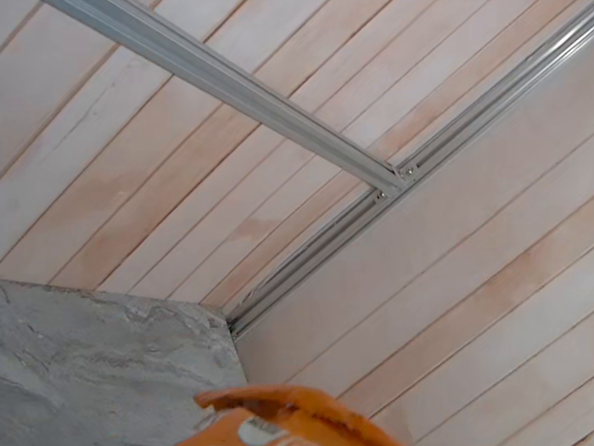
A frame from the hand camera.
**In terms of depth, which comes first from the camera: the point at (x=29, y=5) or the point at (x=245, y=222)?**
The point at (x=29, y=5).

**For the point at (x=132, y=93) and the point at (x=491, y=70), whose distance to the camera is larger?**
The point at (x=491, y=70), by depth.

**Could you tell me how far apart the point at (x=132, y=93) and the point at (x=491, y=70) really are?**
About 51.4 centimeters.

**What's the depth of the point at (x=157, y=278) in this frame?**
91.6 centimeters.

**what's the real distance the point at (x=157, y=278) to the point at (x=245, y=222)**
Around 14.5 centimeters.

**Is the point at (x=155, y=144) more than 96 centimeters from where the picture was taken?**
no

**What depth does the camera see the point at (x=387, y=236) at?**
Approximately 95.6 centimeters.

